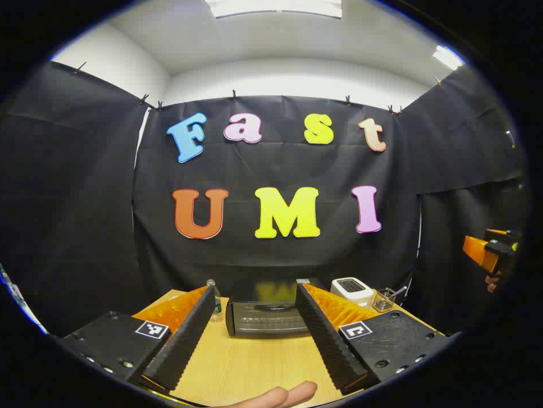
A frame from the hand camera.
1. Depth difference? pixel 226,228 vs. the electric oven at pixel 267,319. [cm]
45.5
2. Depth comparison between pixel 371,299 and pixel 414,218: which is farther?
pixel 414,218
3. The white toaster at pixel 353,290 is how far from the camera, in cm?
55.3
